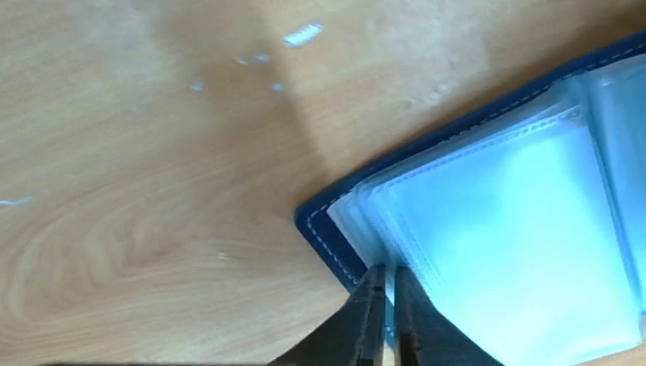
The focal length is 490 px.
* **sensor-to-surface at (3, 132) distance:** 4.7 inches.
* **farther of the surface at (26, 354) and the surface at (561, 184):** The surface at (26, 354).
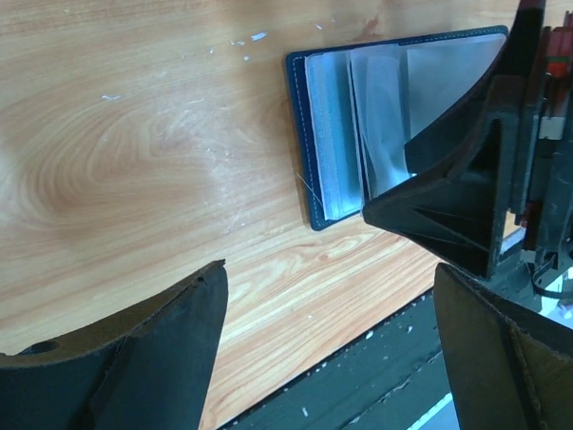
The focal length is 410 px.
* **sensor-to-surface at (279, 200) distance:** 9.6 inches.
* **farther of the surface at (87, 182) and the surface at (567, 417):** The surface at (87, 182).
